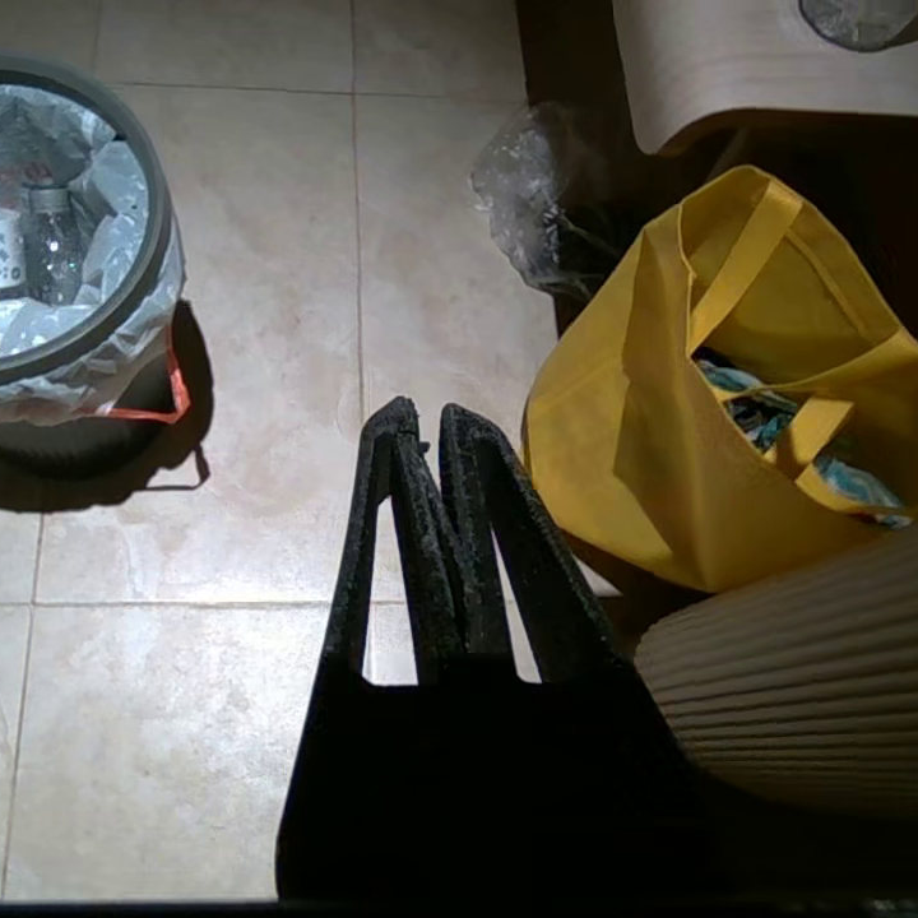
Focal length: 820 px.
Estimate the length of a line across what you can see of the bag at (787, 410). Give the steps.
Physical size ~ 27.8 cm
Opposite edges: (638, 564), (888, 308)
Size in the image = sqrt((888 - 638)**2 + (564 - 308)**2) = 358 px
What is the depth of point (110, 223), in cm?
60.1
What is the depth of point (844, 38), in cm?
51.4
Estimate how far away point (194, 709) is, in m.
0.724
